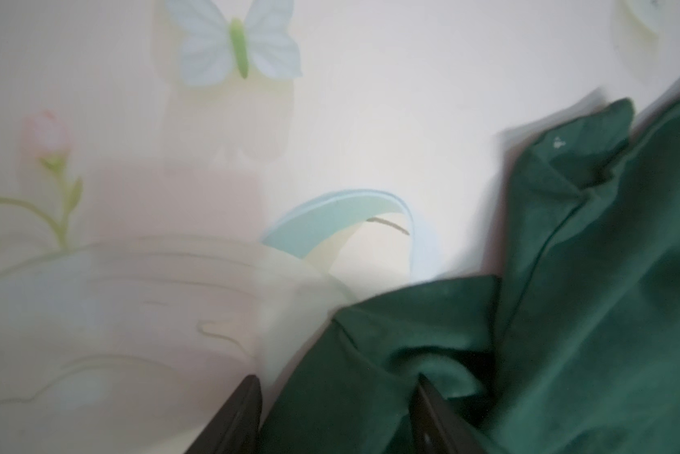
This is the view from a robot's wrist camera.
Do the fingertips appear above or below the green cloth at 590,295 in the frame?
below
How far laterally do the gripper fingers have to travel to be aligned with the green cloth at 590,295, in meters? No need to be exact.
right: 0.09 meters
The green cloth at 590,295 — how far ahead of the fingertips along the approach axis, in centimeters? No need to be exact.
roughly 2 centimeters
